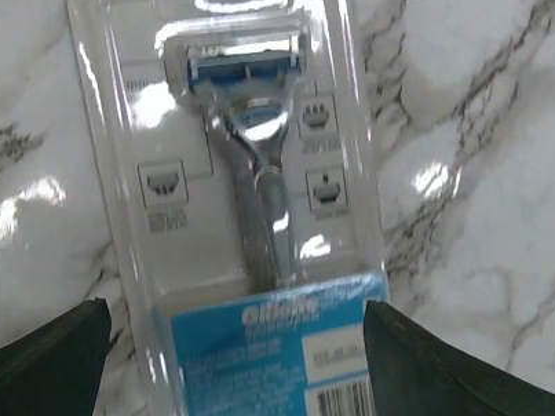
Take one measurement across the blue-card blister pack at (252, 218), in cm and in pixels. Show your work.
True size ≈ 10.4 cm
Endpoints: (113, 236), (377, 202)
Size in the image = √((377 - 113)² + (236 - 202)²) = 266 px
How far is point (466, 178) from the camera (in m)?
0.229
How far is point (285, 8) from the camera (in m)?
0.199
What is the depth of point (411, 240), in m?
0.226
